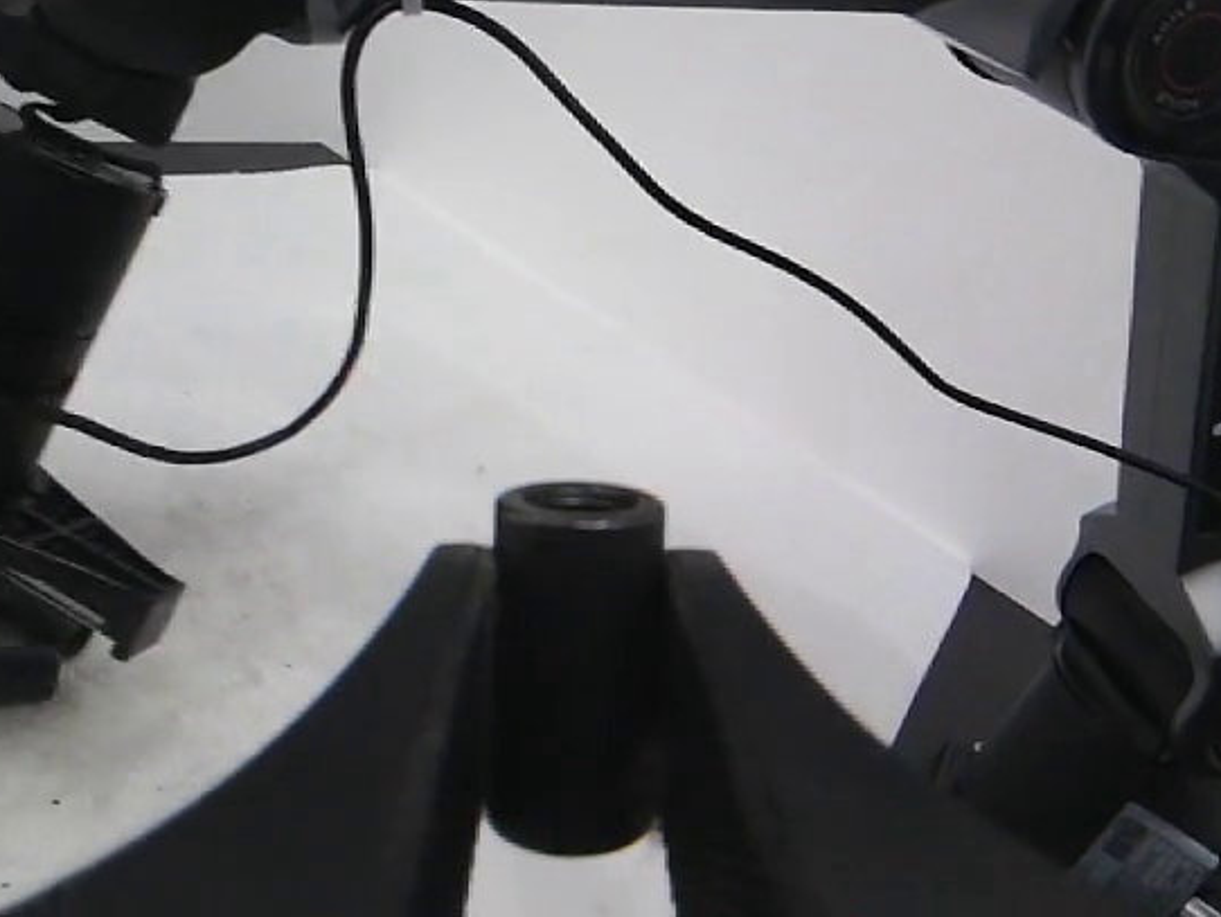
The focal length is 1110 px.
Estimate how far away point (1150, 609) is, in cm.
43.6
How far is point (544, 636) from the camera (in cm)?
10.4
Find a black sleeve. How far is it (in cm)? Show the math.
Location: (580, 737)
Edge pixels: (572, 857), (584, 483)
Span in the image = sqrt((584 - 572)**2 + (857 - 483)**2) = 374 px
Actual span ~ 3.5 cm
Depth = focal length * actual span / span in the image = 1110 * 3.5 / 374 = 10.4 cm
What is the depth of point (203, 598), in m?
0.441
